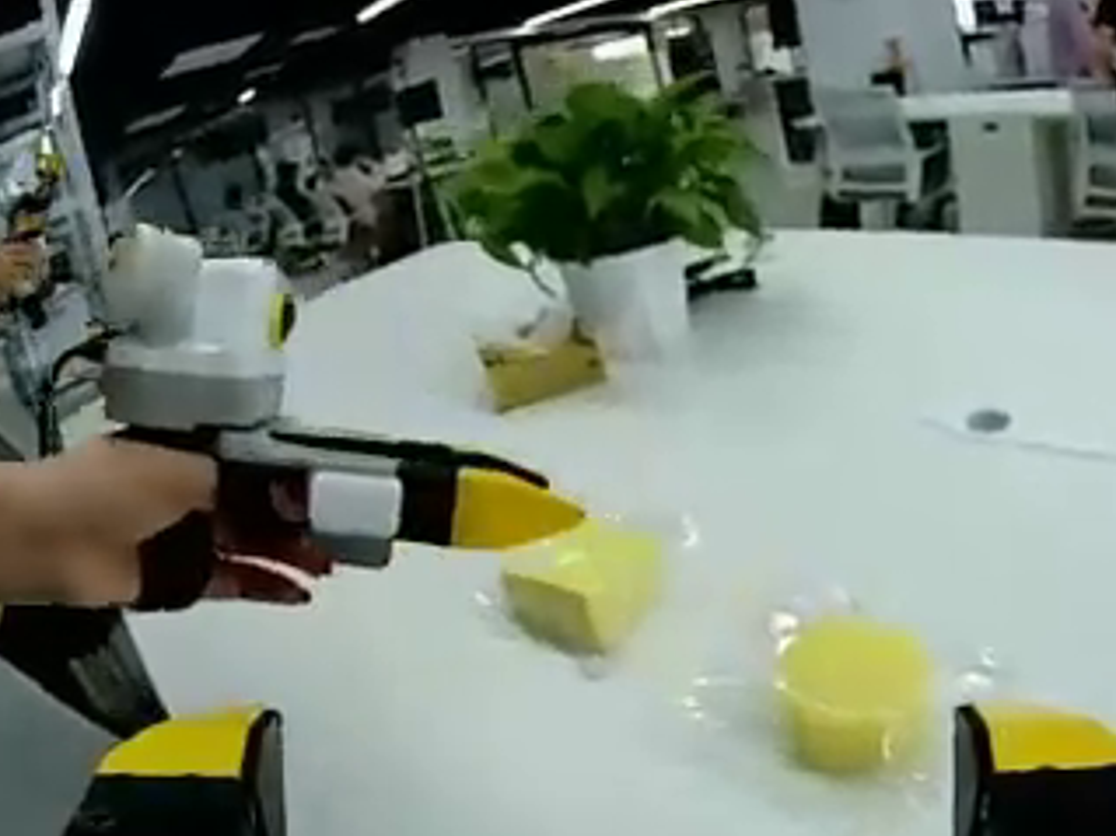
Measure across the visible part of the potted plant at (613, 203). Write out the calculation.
Real span: about 26.2 cm
Opposite edges: (561, 267), (702, 97)
Span in the image = sqrt((702 - 561)^2 + (267 - 97)^2) = 221 px
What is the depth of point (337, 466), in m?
0.245
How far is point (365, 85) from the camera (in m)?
5.428
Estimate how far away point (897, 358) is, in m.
0.731
